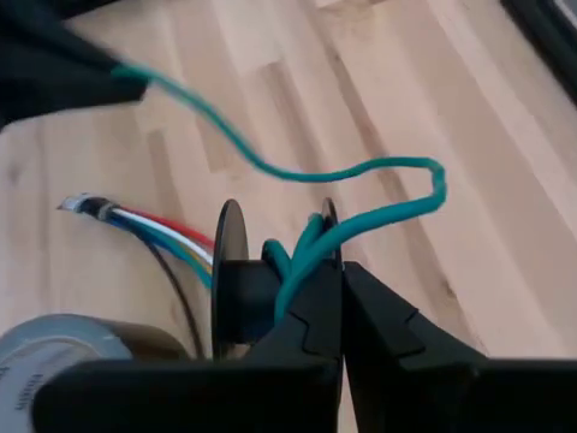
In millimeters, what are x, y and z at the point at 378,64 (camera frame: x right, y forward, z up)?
(74, 316, 125)

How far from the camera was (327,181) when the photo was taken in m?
0.29

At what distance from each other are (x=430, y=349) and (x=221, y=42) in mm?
349

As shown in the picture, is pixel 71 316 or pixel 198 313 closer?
pixel 71 316

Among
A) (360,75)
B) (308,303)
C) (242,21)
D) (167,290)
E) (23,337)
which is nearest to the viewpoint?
(308,303)

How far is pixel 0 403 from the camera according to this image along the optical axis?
0.21m

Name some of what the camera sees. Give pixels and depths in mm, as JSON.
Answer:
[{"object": "small dark spool", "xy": [233, 283], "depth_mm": 111}]

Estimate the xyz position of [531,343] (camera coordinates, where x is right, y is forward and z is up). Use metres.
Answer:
(0.149, 0.231, -0.078)

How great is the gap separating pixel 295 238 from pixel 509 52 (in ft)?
0.74

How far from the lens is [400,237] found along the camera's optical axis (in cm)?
26.6

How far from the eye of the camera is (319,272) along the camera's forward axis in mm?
95

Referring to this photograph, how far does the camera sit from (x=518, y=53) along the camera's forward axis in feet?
0.98

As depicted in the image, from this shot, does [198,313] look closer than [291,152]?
Yes

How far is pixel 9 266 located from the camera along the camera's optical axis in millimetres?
306

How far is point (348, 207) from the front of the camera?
0.28 meters

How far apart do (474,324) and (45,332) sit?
24.6 cm

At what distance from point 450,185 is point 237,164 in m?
0.16

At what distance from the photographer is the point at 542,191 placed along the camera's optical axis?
260 millimetres
